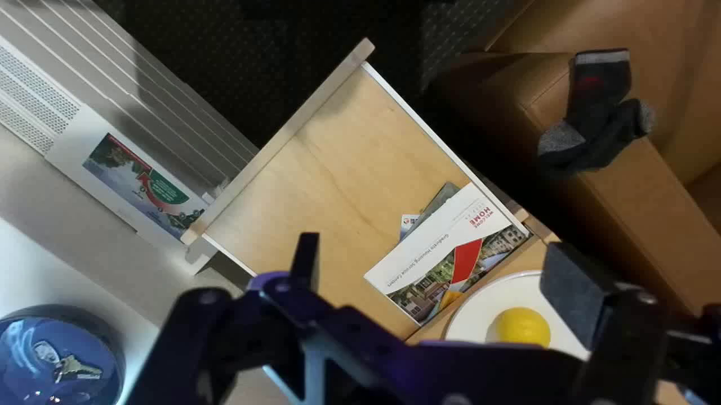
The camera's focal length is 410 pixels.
Estimate the camera's range to the spot at (222, 65).

121.1 cm

I need the actual distance from the spot at (426, 365) to the spot at (186, 386), not the on-screen one.

4.6 cm

How far does the camera sit from the spot at (186, 386)?

7.9 cm

How far apart are the spot at (326, 383) and the spot at (80, 195) in real space, point to point?

74.1 cm

